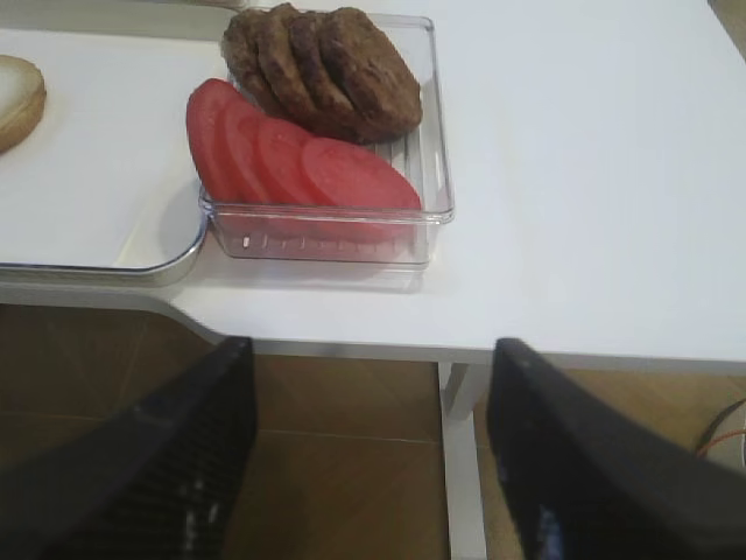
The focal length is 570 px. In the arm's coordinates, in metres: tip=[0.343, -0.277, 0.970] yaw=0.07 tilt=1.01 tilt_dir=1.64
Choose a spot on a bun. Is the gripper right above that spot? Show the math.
Bun: at (21, 81)
Where the gripper would land: (371, 533)
Error right in the image ≈ -0.231 m
Error up in the image ≈ 0.267 m
Image right, in the arm's axes = (cos(yaw), sin(yaw)) = (cos(0.07), sin(0.07)) = (0.998, 0.070)
Image up, in the arm's axes = (-sin(yaw), cos(yaw)) = (-0.070, 0.998)
Move = error right × image right + error up × image up = -0.231 × (0.998, 0.070) + 0.267 × (-0.070, 0.998) = (-0.249, 0.250) m
Target = tip + move = (0.343, -0.277) + (-0.249, 0.250) = (0.094, -0.027) m
Distance to move = √((-0.249)² + 0.250²) = 0.353 m
Lined up (within 0.02 m)? 0.353 ≥ 0.02, so no
